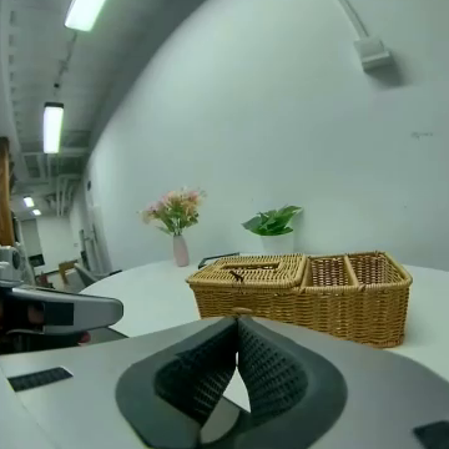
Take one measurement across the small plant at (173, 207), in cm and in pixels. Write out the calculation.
Real span ≈ 15.3 cm
Edges: (164, 196), (189, 226)
Apparent span = √((189 − 164)² + (226 − 196)²) = 39 px
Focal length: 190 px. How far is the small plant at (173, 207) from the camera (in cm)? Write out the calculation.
Distance from the camera = focal length × real span / apparent span = 190 × 15.3 / 39 = 74.5 cm
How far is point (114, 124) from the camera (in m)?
1.753
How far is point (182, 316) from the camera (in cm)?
38.6
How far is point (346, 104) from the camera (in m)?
0.485
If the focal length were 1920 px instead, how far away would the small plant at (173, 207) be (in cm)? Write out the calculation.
Distance from the camera = focal length × real span / apparent span = 1920 × 15.3 / 39 = 753.2 cm
